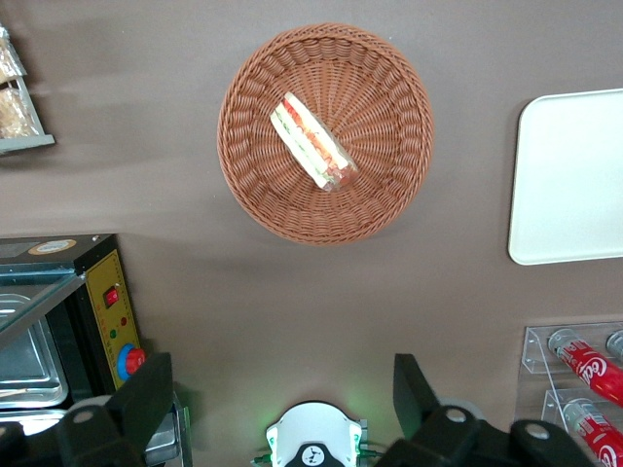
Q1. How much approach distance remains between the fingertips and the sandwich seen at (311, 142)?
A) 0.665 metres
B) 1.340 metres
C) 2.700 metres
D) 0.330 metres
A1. D)

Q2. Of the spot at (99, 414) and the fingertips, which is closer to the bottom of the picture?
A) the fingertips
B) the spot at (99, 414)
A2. B)

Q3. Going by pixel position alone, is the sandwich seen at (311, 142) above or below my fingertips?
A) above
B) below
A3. A)

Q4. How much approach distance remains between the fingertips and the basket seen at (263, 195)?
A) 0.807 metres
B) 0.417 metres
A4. B)

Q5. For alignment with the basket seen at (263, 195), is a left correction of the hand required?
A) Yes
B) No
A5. A)

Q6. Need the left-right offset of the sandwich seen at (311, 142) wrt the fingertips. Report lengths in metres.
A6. Right 0.011 metres.

